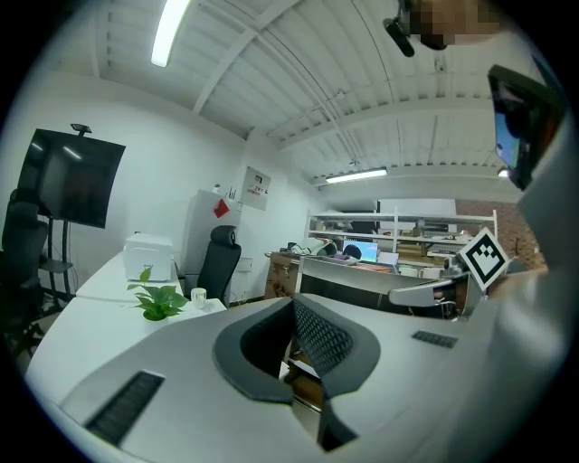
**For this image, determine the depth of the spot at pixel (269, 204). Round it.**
223 centimeters

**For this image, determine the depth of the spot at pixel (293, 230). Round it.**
300 centimeters

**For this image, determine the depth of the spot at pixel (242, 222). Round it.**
189 centimeters

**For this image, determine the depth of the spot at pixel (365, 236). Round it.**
251 centimeters

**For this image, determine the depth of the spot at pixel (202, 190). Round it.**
115 centimeters

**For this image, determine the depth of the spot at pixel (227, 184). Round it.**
185 centimeters

